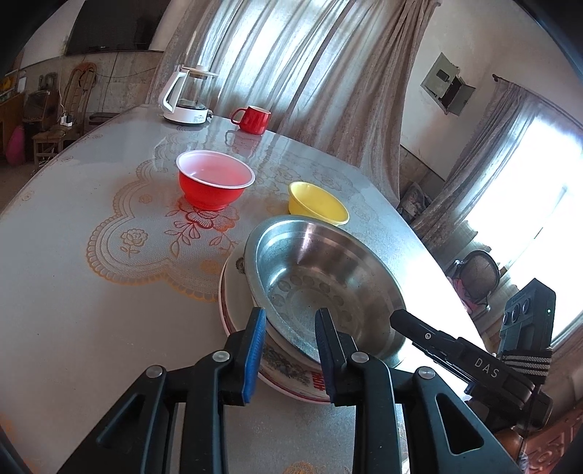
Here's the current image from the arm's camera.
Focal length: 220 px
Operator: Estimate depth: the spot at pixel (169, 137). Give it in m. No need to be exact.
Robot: approx. 0.41 m
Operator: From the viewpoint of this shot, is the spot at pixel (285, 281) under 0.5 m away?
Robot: yes
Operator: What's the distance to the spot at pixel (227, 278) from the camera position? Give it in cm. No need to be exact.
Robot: approx. 17 cm
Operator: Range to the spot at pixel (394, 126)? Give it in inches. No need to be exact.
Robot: approx. 64 in
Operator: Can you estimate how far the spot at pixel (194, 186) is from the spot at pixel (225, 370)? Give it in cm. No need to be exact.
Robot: approx. 23 cm
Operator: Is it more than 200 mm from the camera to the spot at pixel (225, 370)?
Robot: no
